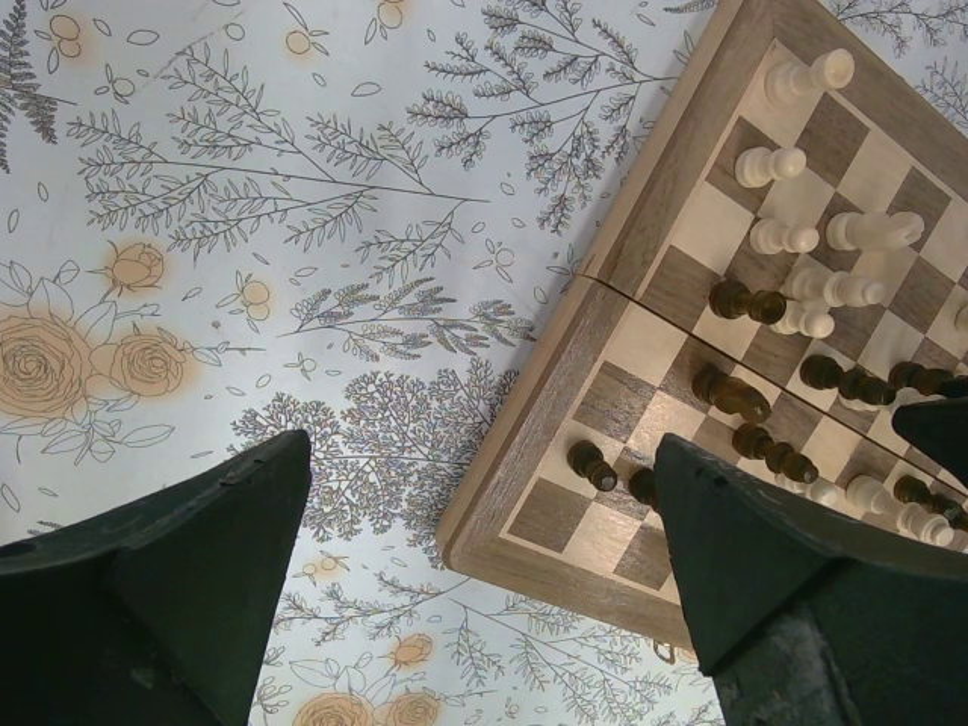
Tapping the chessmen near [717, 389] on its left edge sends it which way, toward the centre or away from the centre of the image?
away from the centre
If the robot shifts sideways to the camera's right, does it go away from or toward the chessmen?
toward
